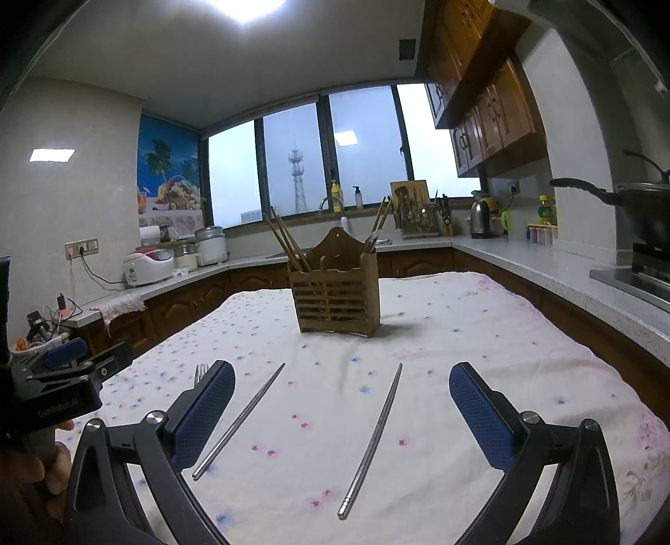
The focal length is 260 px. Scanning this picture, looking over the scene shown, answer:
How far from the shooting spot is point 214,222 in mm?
2403

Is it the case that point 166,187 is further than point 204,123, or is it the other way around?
point 204,123

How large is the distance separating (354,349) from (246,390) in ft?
0.57

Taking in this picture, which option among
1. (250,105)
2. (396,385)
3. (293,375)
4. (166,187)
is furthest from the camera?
(250,105)

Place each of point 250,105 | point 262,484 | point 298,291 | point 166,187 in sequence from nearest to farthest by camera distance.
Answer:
1. point 262,484
2. point 298,291
3. point 166,187
4. point 250,105

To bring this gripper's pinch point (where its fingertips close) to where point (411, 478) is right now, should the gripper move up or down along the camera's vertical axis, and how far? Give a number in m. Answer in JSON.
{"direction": "down", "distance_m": 0.110}

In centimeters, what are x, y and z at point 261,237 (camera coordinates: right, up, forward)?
(-69.2, 43.5, 217.5)

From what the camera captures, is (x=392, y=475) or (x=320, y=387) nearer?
(x=392, y=475)

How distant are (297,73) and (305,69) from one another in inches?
2.78

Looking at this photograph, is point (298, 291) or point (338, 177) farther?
point (338, 177)

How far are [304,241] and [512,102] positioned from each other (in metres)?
1.79

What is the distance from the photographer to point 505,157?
108.1cm

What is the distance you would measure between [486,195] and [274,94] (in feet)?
6.83

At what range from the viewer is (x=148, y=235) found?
1.51 m

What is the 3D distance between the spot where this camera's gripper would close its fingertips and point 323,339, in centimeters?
31.6

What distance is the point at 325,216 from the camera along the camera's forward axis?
2.01 meters

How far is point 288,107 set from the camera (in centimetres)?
196.4

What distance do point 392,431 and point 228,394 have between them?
176 mm

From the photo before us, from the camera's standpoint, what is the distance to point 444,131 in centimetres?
182.8

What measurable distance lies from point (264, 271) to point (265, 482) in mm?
1535

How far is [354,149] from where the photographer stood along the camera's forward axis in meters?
2.03

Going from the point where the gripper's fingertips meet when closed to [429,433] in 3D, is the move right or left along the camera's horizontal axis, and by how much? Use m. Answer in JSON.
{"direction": "right", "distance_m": 0.080}

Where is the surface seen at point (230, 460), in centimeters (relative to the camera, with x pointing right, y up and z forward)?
(-10.2, -16.1, 18.4)

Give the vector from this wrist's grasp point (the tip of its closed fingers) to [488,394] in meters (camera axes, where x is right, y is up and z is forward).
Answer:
(0.052, -0.002, -0.053)

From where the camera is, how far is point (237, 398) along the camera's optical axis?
285 millimetres

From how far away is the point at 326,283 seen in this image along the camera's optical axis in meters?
0.44

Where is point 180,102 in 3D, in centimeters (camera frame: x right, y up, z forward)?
(-138.3, 160.2, 147.6)
